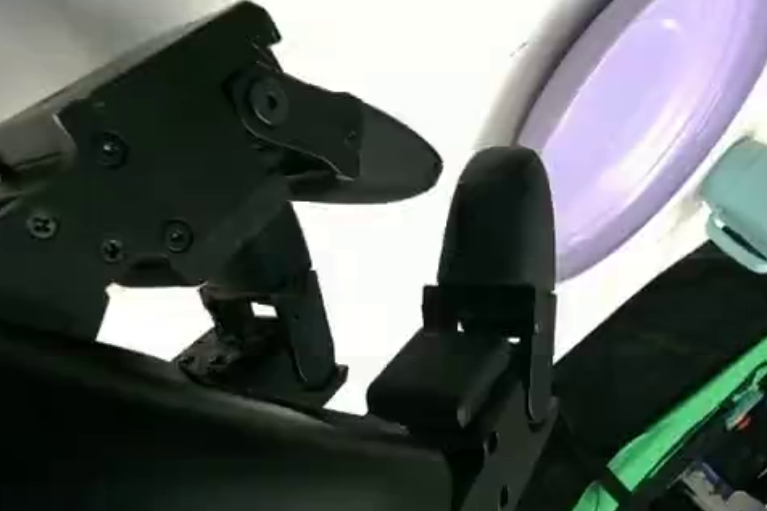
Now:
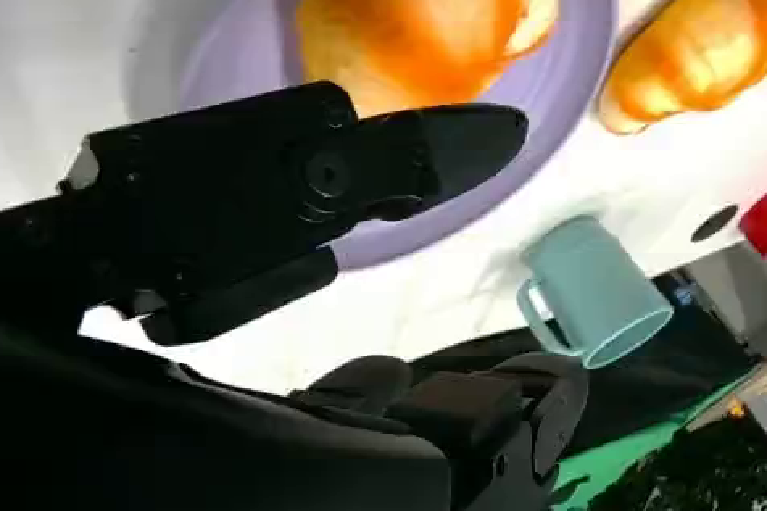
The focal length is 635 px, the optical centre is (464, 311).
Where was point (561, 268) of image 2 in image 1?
[739, 190]
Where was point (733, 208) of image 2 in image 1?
out of view
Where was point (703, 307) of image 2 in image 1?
out of view
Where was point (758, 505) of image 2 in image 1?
out of view
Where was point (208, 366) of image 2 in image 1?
hidden
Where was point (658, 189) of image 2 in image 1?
out of view
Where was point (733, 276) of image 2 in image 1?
out of view
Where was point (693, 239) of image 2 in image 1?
out of view
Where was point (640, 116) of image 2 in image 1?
out of view
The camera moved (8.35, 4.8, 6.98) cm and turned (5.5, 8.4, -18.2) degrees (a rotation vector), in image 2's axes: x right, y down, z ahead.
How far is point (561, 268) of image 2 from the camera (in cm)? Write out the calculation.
Same point in image 1: (739, 190)
Lens distortion: small
With the camera's turn undone = (739, 190) rotated by (-5.5, -8.4, 18.2) degrees = (647, 328)
Shift in x = 647 - 561 = 86 px
Pixels from centre = 647 - 464 = 183 px
Depth = (focal length * move right - pixels from centre * move ahead) / shift = (635 * 8.35 - 183 * 6.98) / 86 = (5302.25 - 1277.34) / 86 = 4024.91 / 86 = 46.8 cm
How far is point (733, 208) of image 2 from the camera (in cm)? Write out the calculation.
Same point in image 1: out of view, so can't triangulate
Estimated depth: about 65.0 cm
